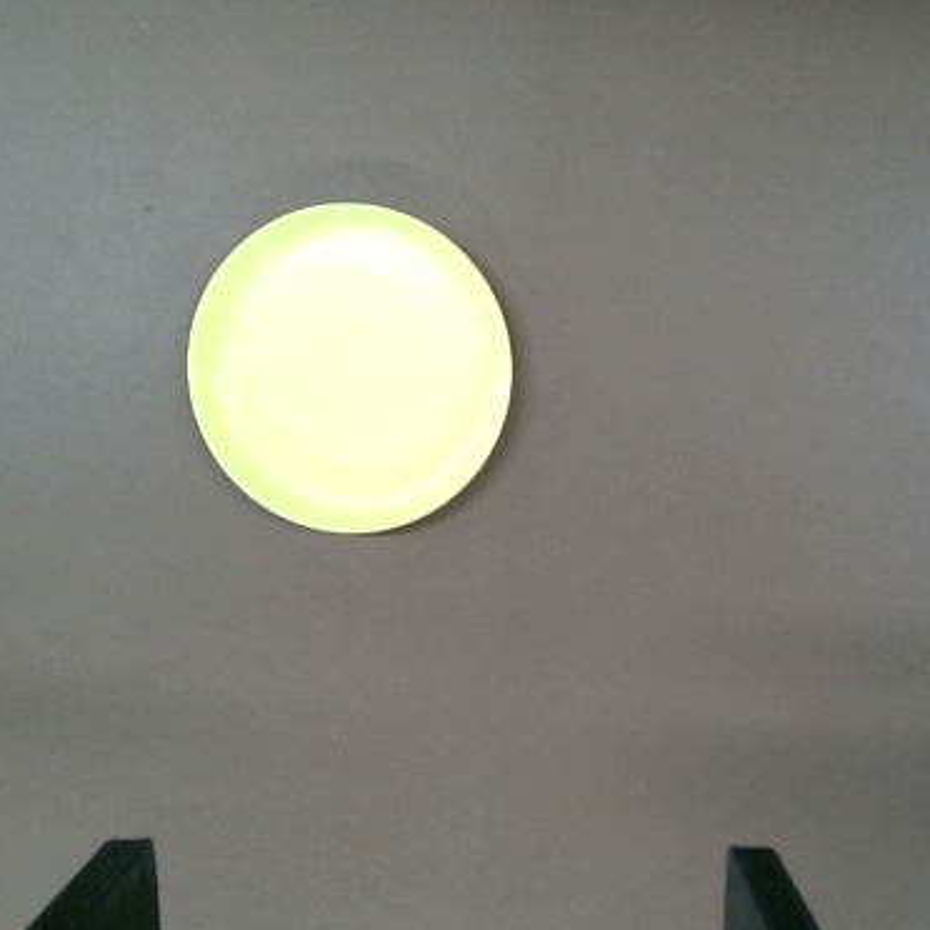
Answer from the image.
* **the yellow plate at pixel 351,341 observed depth:** 56 cm
* **the yellow plate at pixel 351,341 width, estimated:** 19 cm
